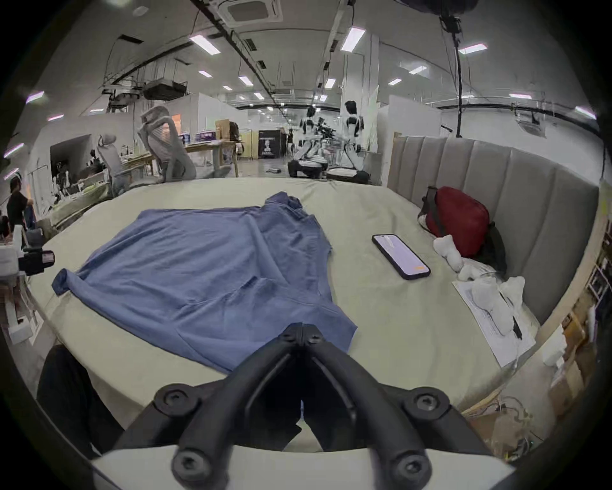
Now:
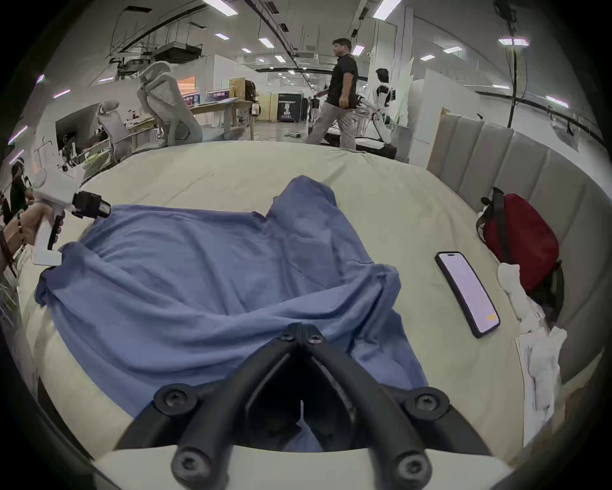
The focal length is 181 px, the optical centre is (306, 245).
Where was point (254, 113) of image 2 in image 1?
[238, 152]
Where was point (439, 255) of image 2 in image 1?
[374, 236]
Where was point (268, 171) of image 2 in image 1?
[254, 199]
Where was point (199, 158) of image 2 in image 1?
[199, 191]
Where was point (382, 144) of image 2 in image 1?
[354, 171]
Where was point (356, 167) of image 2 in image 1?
[322, 191]
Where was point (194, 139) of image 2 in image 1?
[189, 176]
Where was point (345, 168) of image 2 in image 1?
[313, 193]
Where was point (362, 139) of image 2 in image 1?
[337, 169]
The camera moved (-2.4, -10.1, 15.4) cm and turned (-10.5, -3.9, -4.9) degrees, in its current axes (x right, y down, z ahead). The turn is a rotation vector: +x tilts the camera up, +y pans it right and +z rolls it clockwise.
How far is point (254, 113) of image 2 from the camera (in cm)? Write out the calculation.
Same point in image 1: (238, 152)
Lens distortion: too large to triangulate
Estimated depth: about 159.6 cm
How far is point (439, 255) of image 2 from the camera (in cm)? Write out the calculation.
Same point in image 1: (374, 236)
Lens distortion: too large to triangulate
Estimated depth: about 25.6 cm
